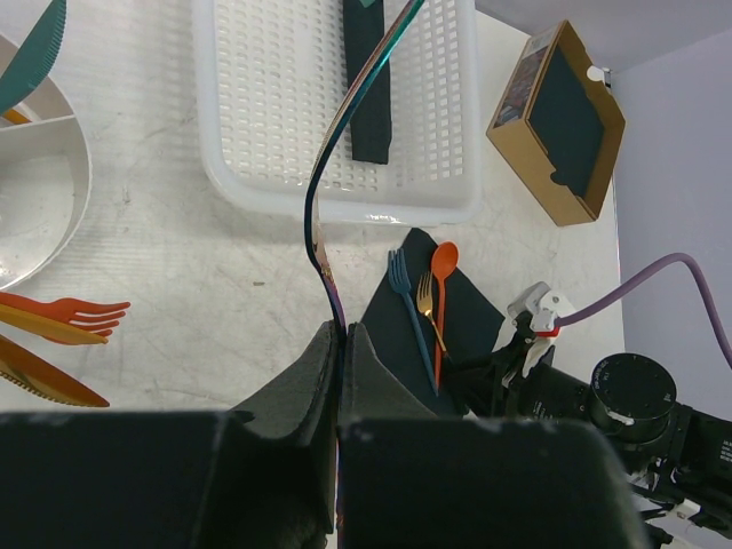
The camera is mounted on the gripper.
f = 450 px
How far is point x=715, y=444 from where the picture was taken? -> about 0.346 m
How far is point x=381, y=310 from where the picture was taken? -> about 0.483 m
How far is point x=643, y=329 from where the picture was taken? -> about 0.863 m
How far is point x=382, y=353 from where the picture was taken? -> about 0.481 m
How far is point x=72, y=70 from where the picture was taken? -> about 0.321 m
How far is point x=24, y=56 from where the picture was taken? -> about 0.163 m
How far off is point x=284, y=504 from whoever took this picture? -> about 0.057 m
